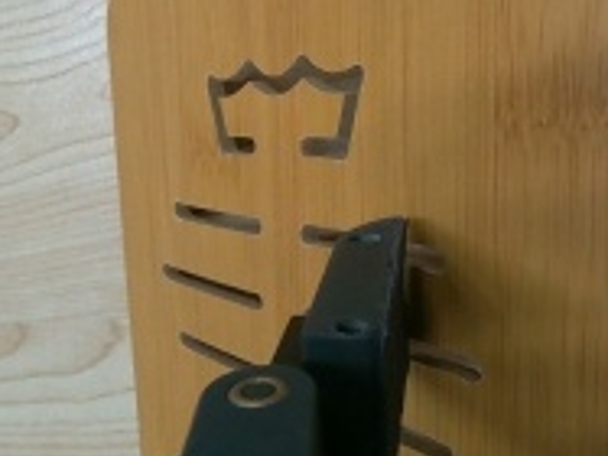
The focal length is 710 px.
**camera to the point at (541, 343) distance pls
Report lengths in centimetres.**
Approx. 8.3 cm

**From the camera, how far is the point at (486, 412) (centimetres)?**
Approx. 9.1 cm

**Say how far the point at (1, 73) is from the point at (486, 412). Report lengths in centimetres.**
Approx. 16.7 cm

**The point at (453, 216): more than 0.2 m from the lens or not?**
No

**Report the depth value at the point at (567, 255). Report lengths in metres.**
Approx. 0.079 m

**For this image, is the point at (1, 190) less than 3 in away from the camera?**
No

